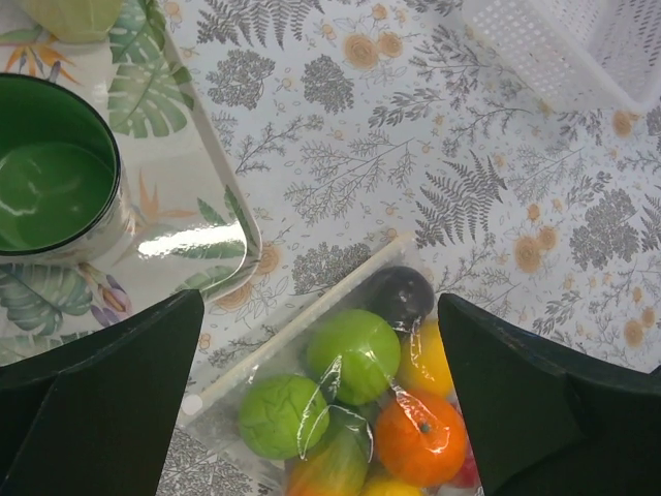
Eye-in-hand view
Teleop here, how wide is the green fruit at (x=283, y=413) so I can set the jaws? ~7.1 centimeters.
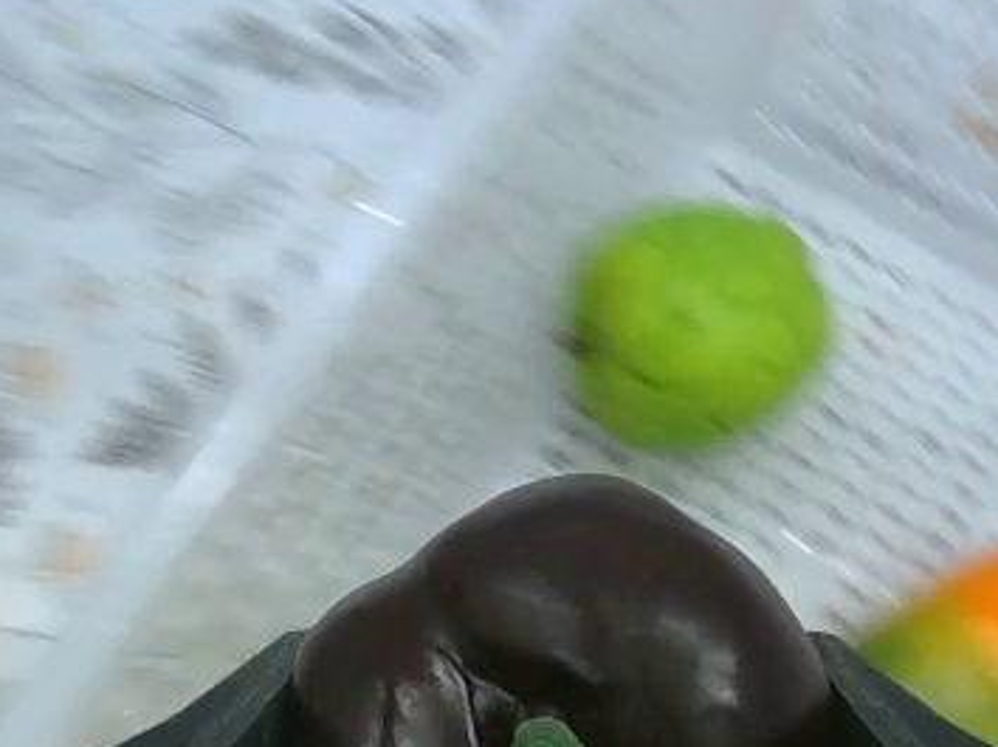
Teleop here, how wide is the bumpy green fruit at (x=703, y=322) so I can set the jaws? ~6.6 centimeters.
